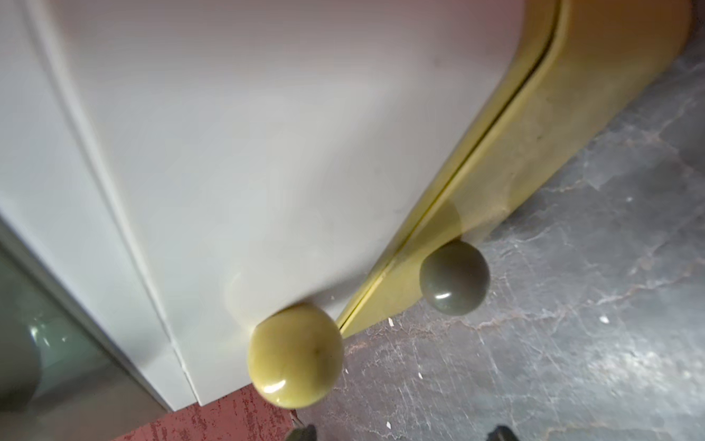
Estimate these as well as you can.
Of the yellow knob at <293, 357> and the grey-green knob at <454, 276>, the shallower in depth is the yellow knob.
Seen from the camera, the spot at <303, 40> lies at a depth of 4.6 centimetres.
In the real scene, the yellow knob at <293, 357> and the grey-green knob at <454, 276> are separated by 6.5 centimetres, point to point.
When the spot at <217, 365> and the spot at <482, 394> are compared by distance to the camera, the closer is the spot at <217, 365>.
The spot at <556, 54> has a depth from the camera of 6.3 centimetres.
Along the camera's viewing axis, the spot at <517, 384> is 17.3 centimetres out.
